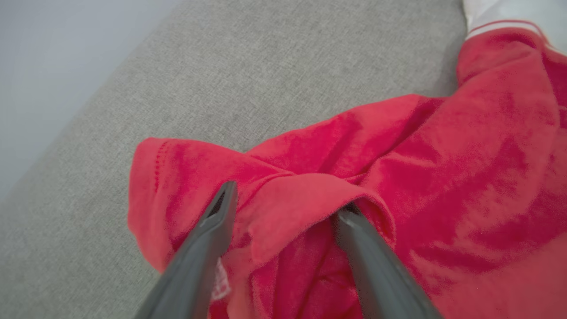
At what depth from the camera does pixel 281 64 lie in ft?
0.581

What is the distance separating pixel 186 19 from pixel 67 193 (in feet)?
0.622

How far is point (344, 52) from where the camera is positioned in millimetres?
173

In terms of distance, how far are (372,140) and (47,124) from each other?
40.9cm

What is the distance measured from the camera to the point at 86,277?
149 mm

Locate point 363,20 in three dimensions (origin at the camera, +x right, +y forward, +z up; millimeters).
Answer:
(69, 181, 113)

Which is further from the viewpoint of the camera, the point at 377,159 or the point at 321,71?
the point at 321,71

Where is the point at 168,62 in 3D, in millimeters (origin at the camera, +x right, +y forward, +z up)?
(-104, 197, 84)

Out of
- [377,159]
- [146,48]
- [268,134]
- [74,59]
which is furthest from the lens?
[74,59]

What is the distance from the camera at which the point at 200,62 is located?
190 mm

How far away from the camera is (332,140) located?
13.8 cm

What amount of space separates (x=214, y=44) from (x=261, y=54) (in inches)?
1.87

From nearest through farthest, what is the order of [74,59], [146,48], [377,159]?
[377,159]
[146,48]
[74,59]

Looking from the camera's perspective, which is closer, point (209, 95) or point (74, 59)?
point (209, 95)

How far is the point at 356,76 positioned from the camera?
166mm

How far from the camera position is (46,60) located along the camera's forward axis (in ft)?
0.794

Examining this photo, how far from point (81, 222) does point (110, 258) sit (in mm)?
41

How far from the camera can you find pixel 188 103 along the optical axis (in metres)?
0.178

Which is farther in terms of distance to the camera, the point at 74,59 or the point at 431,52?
the point at 74,59

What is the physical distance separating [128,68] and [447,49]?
0.921 ft

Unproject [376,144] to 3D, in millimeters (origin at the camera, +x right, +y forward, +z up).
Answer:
(58, 135, 6)

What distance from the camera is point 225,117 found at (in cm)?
16.9

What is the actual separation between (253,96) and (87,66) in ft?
0.910
